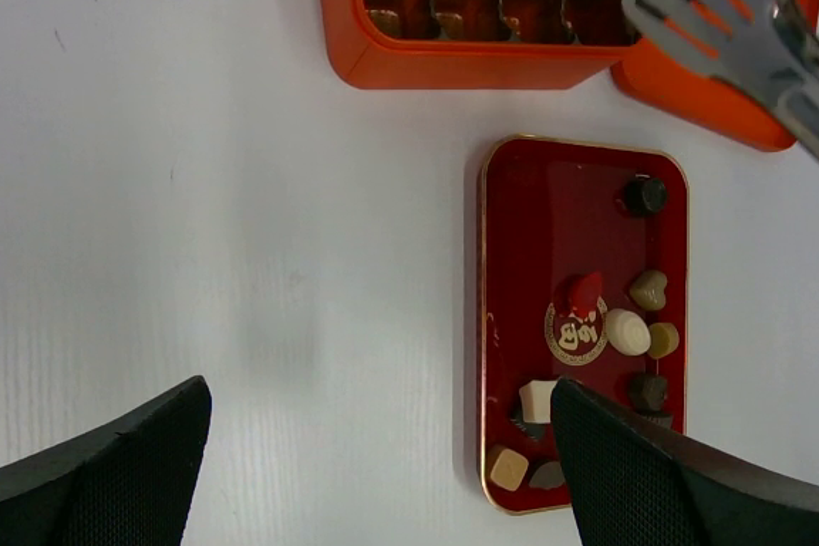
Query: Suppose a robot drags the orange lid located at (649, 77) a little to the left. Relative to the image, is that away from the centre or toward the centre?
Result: toward the centre
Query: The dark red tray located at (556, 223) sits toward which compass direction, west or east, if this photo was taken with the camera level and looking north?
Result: east
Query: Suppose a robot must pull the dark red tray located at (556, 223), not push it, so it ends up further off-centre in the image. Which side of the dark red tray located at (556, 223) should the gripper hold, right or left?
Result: right
